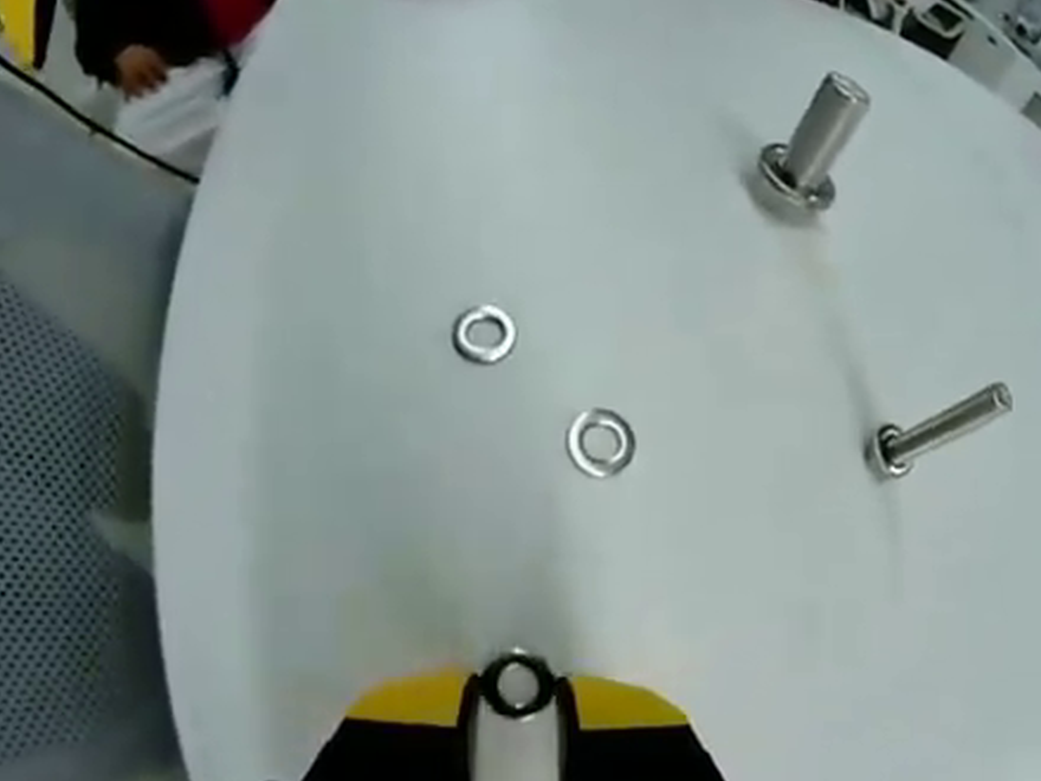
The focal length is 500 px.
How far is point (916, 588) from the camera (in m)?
0.12
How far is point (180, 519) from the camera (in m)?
0.14
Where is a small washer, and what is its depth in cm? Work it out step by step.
Pixel: (481, 353)
Edges: (453, 334), (514, 334)
Apparent span = 514 - 453 = 61 px
True span ~ 1.9 cm
Distance = focal length * true span / apparent span = 500 * 1.9 / 61 = 15.6 cm
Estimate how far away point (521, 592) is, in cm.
12.9
